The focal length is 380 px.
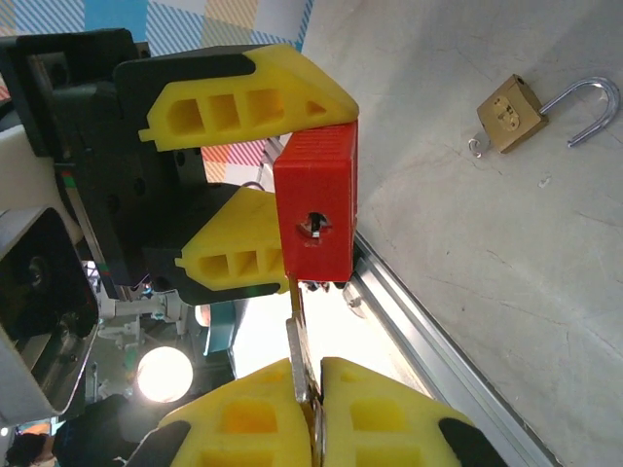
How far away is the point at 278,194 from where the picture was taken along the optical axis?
0.337 feet

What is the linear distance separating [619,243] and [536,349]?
98 mm

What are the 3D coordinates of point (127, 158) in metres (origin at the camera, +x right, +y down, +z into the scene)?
(-0.063, -0.027, 0.133)

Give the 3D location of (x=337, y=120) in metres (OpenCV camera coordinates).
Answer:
(0.010, -0.036, 0.120)

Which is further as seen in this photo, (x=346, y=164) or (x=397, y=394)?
(x=346, y=164)

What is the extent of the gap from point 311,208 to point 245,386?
49 mm

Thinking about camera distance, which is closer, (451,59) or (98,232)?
(98,232)

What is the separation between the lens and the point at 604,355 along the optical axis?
0.25 meters

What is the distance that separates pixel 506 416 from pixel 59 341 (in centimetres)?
33.4

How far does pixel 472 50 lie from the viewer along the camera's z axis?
0.35 m

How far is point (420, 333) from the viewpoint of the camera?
40.0cm

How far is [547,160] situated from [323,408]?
11.58 inches

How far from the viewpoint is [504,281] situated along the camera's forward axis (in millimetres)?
315

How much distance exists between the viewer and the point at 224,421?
0.07 metres

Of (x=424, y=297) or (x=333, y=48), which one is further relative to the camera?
(x=333, y=48)

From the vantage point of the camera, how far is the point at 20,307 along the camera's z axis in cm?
8.5

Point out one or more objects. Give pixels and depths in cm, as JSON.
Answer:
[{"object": "small brass padlock", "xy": [510, 112], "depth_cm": 29.6}]

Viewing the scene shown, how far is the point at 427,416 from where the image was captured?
64mm
